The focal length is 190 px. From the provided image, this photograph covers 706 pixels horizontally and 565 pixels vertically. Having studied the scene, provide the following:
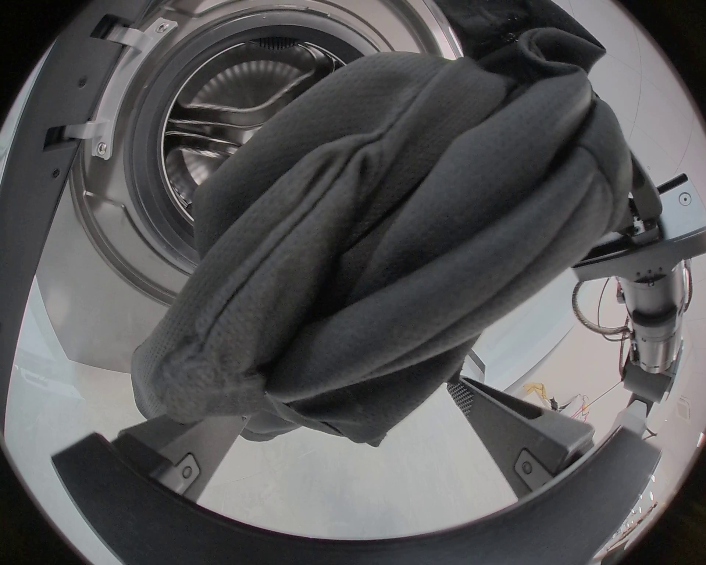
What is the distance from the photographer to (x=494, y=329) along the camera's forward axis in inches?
81.05

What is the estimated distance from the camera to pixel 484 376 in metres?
1.66

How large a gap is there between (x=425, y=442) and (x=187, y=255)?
3.037ft

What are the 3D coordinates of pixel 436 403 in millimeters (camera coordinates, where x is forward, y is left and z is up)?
(863, -445, -651)

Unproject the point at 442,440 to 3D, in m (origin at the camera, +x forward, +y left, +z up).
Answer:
(0.649, -0.401, -0.712)

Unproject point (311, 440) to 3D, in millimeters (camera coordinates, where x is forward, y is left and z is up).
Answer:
(387, 103, -396)

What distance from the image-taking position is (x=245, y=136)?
308 millimetres

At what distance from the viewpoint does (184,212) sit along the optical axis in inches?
7.52

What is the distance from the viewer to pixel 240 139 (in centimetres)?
30.9

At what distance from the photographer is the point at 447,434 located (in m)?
0.70

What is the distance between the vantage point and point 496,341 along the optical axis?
201.6 cm

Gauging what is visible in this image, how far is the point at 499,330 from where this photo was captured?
202.1 cm

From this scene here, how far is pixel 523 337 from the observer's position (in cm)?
179.8
